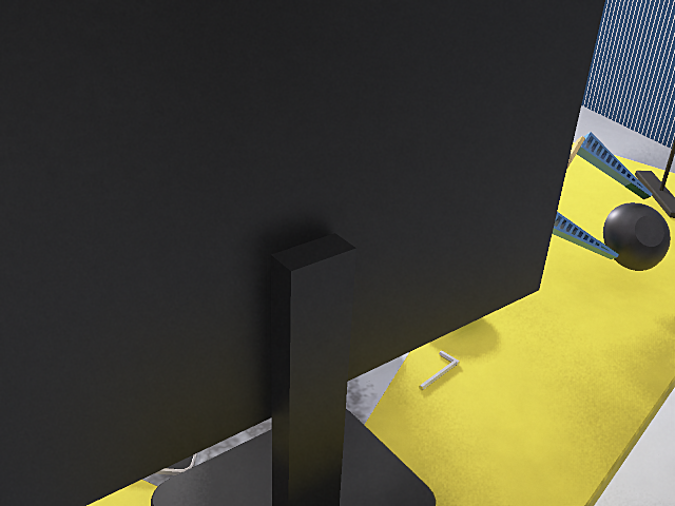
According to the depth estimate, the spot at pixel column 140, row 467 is 0.513 m from the camera.
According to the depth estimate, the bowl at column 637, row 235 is 0.945 m from the camera.
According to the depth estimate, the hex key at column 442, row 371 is 0.819 m from the camera.
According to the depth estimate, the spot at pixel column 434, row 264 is 0.618 m from the camera.
